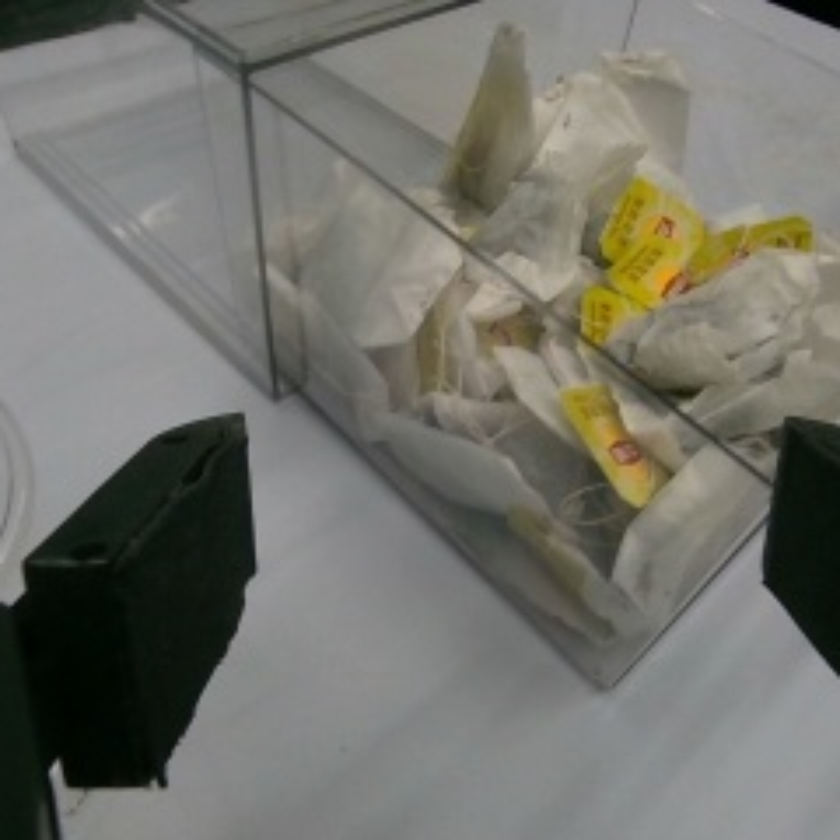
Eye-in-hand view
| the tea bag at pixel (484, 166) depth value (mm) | 243 |
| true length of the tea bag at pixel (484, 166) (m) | 0.043 |
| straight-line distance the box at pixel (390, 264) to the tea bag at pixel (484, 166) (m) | 0.065 |
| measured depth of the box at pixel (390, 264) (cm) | 20.0 |
